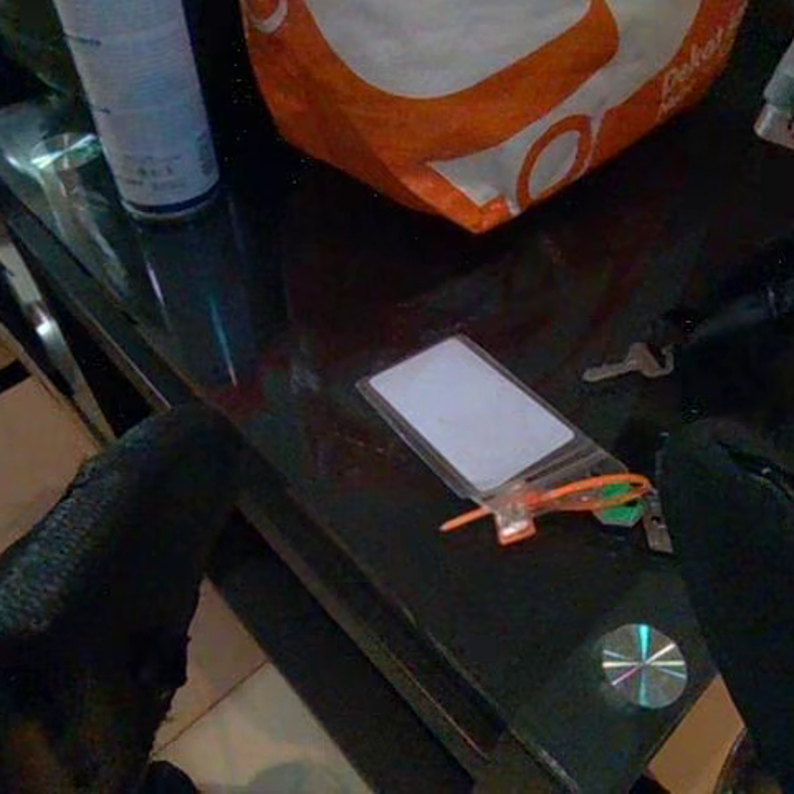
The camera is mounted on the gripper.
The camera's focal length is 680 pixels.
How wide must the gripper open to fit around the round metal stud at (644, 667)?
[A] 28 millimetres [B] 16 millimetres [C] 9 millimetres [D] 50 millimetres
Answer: [A]
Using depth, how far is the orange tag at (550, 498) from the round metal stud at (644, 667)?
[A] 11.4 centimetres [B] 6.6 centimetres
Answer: [B]
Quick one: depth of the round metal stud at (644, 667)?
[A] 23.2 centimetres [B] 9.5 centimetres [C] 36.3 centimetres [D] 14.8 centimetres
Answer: [A]
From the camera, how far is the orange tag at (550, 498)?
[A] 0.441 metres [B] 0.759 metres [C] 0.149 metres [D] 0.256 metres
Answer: [D]
